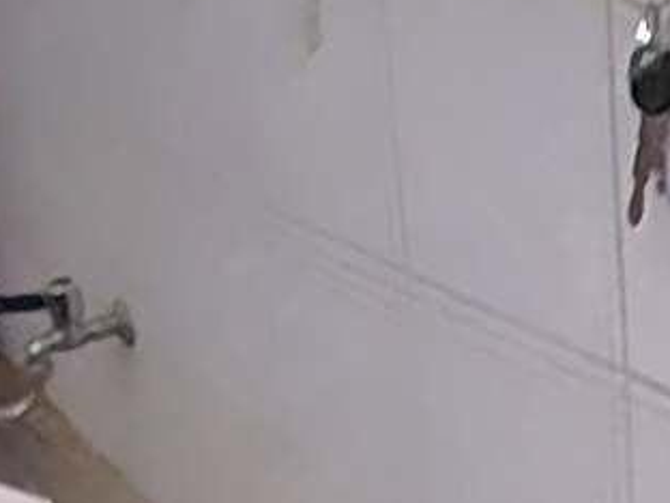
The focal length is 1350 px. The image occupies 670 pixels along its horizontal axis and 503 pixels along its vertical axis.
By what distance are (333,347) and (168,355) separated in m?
0.16

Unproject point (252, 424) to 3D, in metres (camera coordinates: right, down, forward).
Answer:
(-0.084, 0.176, 1.394)

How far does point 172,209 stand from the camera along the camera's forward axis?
1.22 meters

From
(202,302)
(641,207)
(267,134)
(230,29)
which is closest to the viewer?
(641,207)

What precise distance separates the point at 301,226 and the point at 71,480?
1.172 ft

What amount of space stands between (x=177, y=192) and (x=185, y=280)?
118 mm

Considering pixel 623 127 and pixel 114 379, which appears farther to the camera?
pixel 114 379

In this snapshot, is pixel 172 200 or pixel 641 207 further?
pixel 172 200

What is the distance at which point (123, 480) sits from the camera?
139.0 centimetres

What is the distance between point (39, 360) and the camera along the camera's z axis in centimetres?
128.7

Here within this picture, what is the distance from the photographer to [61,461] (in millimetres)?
1375

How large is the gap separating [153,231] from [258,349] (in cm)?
19.0

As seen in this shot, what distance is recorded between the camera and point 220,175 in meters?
1.21

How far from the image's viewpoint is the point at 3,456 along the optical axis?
134.4 cm

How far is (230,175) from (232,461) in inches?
13.39

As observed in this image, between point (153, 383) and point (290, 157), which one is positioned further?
point (153, 383)

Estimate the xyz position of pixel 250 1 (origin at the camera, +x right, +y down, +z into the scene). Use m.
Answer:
(-0.067, -0.196, 1.051)

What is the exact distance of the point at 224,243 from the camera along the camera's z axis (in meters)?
1.27

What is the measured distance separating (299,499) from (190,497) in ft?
0.37

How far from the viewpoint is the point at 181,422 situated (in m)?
1.37

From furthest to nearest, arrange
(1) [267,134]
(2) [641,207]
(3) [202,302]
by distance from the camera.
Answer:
(3) [202,302] → (1) [267,134] → (2) [641,207]

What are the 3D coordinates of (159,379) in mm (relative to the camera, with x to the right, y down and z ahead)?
(-172, 125, 1348)

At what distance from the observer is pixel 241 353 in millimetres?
1357
